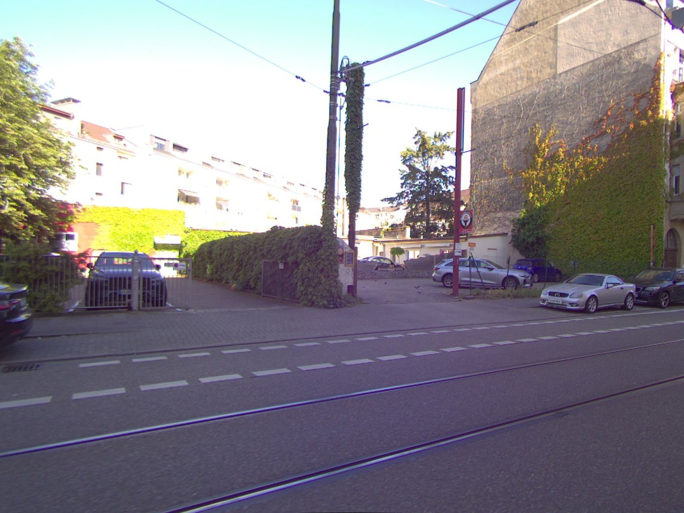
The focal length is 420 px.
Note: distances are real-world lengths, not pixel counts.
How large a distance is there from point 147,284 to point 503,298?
12541 mm

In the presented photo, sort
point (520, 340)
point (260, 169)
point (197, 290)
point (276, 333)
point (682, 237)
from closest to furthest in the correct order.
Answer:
1. point (520, 340)
2. point (276, 333)
3. point (197, 290)
4. point (682, 237)
5. point (260, 169)

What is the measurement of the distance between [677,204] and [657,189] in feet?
4.96

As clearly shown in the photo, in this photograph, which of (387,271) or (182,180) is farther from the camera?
(182,180)

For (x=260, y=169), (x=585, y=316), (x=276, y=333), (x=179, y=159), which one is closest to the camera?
(x=276, y=333)

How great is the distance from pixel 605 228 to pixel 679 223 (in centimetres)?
431

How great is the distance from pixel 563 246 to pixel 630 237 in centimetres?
436

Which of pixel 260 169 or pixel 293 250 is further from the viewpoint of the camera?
pixel 260 169

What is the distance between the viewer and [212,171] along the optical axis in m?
61.2

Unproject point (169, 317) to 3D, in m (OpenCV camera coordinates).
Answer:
(-4.04, 1.37, 9.96)

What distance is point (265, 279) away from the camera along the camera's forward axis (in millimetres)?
16197

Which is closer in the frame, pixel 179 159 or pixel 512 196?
pixel 512 196

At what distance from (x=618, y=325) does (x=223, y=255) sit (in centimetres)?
1708

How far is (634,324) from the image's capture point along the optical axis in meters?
10.6

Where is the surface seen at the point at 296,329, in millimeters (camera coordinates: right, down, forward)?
(-1029, 1576, 9402)

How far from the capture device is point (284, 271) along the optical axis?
14672 mm

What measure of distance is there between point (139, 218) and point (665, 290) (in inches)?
1328

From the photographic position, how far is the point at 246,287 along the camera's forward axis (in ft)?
58.1

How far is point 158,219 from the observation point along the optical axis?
34084 mm

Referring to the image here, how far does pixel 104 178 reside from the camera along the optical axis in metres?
48.4

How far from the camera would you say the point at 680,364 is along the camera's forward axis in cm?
631

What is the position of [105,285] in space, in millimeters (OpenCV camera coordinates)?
(-6031, 723, 10886)

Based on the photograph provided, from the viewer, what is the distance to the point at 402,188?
5618 cm
